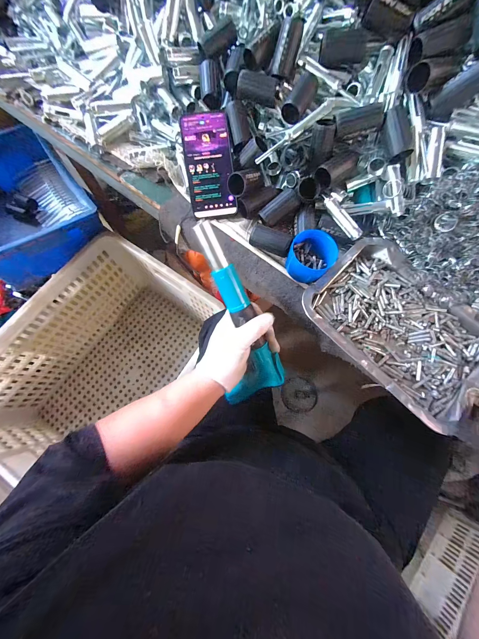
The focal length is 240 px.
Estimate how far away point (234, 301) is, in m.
0.315
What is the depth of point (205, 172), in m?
0.392
